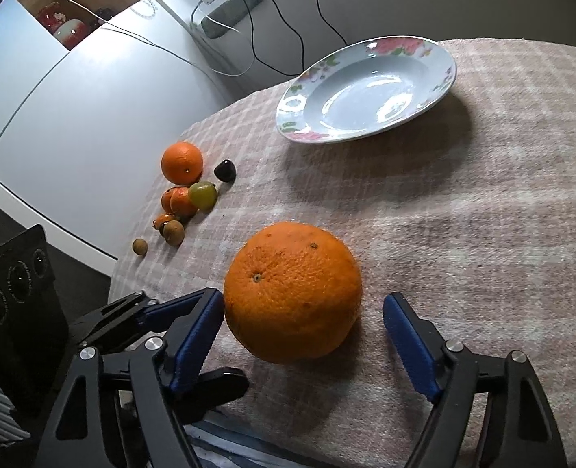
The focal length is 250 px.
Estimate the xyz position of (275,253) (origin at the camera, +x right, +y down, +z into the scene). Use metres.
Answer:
(-0.006, 0.009, 0.114)

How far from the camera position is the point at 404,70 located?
0.190 metres

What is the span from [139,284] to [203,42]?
681 millimetres

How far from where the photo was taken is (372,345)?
0.119 metres

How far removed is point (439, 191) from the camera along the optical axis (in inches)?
5.40

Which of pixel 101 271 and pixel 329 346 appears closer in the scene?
pixel 329 346

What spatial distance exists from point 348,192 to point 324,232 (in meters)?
0.070

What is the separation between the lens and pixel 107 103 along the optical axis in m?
0.395

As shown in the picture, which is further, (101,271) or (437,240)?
(101,271)

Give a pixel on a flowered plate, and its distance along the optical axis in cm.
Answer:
[367,89], 21.5 cm

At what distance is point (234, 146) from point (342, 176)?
0.633ft

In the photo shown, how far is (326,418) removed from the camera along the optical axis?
0.364 feet

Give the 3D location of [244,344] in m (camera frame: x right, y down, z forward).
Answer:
(-0.022, 0.054, 0.113)

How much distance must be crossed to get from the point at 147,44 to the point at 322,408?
776mm

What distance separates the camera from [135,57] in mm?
422

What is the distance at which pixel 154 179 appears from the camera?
0.491 metres

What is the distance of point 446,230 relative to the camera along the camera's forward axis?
0.405 feet

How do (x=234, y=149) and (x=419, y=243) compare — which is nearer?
(x=419, y=243)
